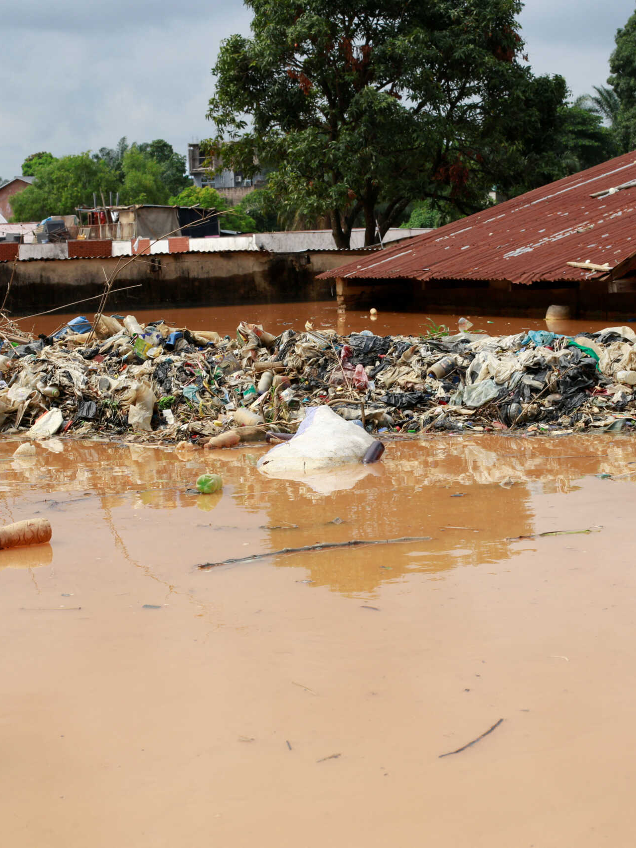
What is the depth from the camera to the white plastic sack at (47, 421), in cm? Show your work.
Edges: (29, 437), (60, 409)
Physical size parallel to the image plane ~ 32.1 cm
Size in the image = sqrt((60 - 29)**2 + (437 - 409)**2) = 42 px
Focal length ~ 1000 px
Depth = focal length * physical size / size in the image = 1000 * 32.1 / 42 = 764.3 cm
